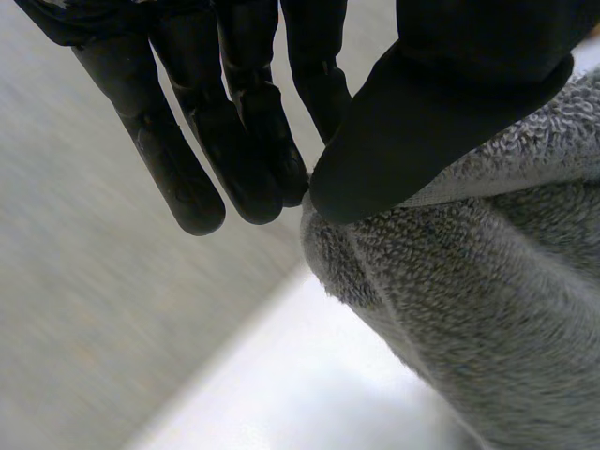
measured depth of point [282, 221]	67.5 centimeters
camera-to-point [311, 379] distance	43.0 centimeters
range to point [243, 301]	63.8 centimeters
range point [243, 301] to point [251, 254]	8.2 centimeters
